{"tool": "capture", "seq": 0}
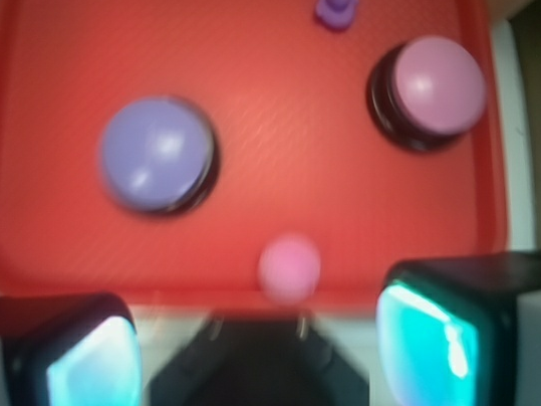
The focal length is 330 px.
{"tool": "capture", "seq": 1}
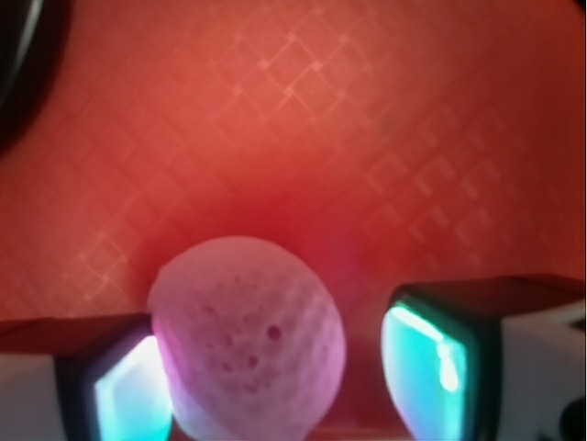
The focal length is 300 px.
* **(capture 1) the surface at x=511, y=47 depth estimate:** 3.1 in
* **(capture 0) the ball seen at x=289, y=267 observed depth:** 8.6 in
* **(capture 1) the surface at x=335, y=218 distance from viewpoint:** 3.5 in
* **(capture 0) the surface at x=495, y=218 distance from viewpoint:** 9.5 in
